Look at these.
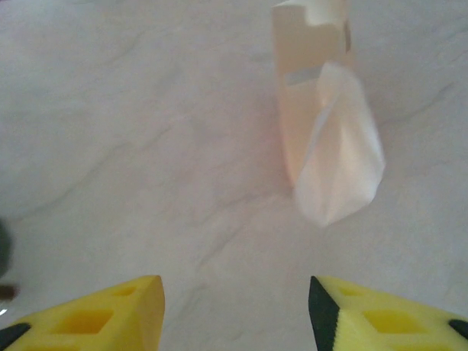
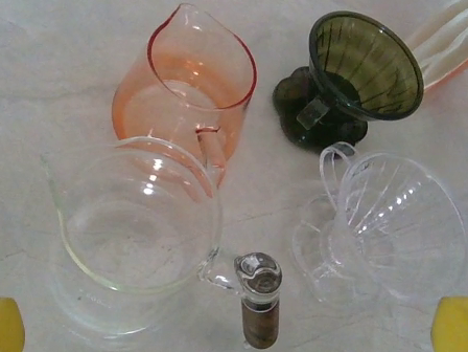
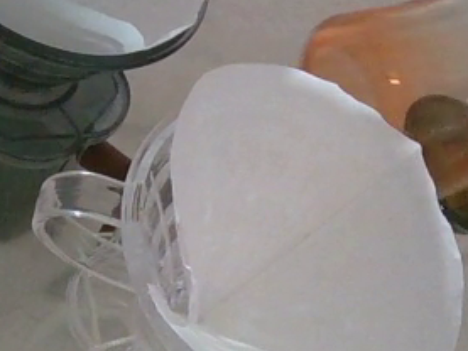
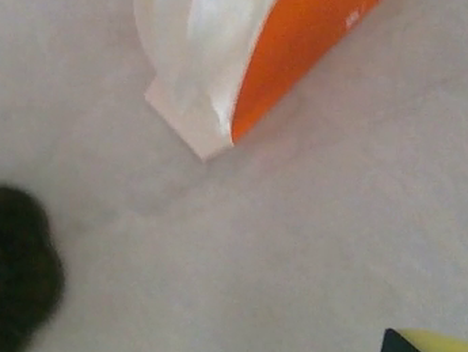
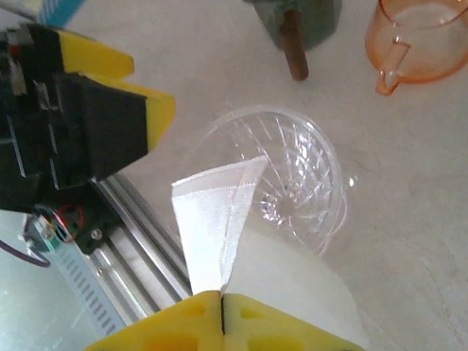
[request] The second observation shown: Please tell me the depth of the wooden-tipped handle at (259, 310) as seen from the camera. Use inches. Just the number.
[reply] 8.3
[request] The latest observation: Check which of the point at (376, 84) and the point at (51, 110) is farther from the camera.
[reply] point at (376, 84)
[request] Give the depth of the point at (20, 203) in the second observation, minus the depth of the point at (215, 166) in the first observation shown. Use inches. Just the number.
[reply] -1.6
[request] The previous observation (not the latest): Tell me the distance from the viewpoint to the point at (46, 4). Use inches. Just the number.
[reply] 10.7
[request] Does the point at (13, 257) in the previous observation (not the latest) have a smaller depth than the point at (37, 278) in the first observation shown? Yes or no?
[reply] Yes.
